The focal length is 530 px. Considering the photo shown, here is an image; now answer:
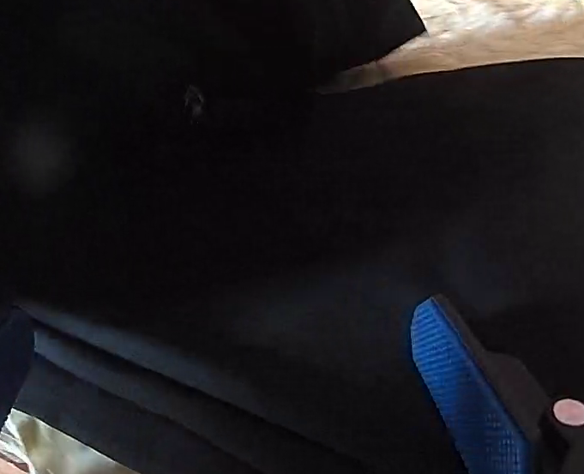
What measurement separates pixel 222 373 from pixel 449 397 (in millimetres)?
62

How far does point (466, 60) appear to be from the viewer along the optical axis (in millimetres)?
281

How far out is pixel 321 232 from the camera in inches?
6.93

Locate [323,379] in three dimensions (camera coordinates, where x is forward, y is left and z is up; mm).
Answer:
(133, -9, -37)

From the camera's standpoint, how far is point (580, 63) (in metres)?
0.21

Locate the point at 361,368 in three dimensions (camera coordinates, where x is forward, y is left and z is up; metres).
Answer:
(0.133, -0.018, -0.034)

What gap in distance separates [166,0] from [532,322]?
6.26 inches

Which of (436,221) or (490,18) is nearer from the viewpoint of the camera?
(436,221)

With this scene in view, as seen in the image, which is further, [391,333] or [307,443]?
[391,333]

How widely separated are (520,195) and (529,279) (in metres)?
0.04

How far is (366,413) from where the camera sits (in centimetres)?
12.3

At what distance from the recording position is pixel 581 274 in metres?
0.14

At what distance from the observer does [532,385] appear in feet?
0.28

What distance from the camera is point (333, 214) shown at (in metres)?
0.18

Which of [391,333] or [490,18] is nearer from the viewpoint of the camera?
[391,333]

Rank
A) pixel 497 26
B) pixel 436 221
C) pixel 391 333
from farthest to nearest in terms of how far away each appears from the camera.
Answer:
pixel 497 26 → pixel 436 221 → pixel 391 333

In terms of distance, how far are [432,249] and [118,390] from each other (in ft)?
0.33

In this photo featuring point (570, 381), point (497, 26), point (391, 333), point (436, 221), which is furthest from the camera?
point (497, 26)

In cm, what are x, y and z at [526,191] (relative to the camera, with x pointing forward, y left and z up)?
(16.5, -7.9, 1.3)

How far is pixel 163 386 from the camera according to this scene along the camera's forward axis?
0.459ft

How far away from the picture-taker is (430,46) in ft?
1.01

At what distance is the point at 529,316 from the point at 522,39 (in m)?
0.21

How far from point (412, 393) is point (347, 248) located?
0.06 metres
